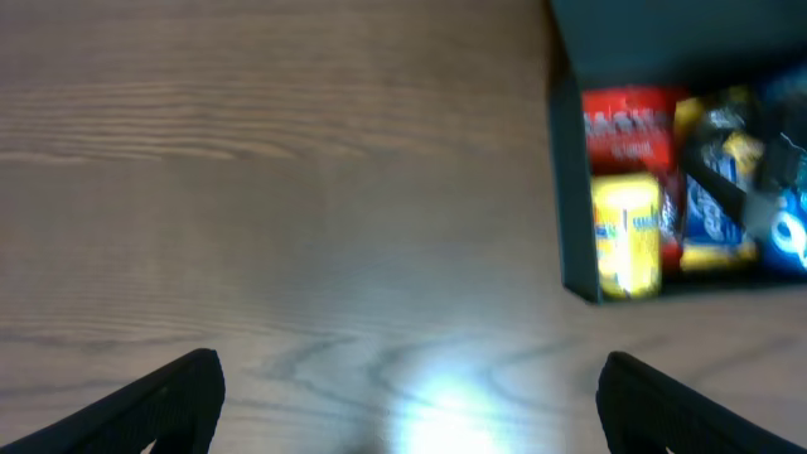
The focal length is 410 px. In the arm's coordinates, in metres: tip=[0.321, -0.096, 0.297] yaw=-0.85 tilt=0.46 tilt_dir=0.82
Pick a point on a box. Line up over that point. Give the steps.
Box: at (701, 46)
Spot straight below the gripper: (419, 260)
Error right in the picture: about 0.209 m
Error up in the picture: about 0.170 m
Picture right, in the arm's axes = (cos(yaw), sin(yaw)) = (cos(-0.85), sin(-0.85)) = (0.660, -0.751)
Picture up, in the arm's axes = (-sin(yaw), cos(yaw)) = (0.751, 0.660)
Move = error right * picture right + error up * picture up = 0.209 * (0.660, -0.751) + 0.170 * (0.751, 0.660) = (0.266, -0.045) m
Target = tip + move = (0.321, -0.096) + (0.266, -0.045) = (0.587, -0.141) m
Length of the move = sqrt(0.266^2 + (-0.045)^2) = 0.270 m
Already lined up (within 0.02 m)? 0.270 >= 0.02, so no
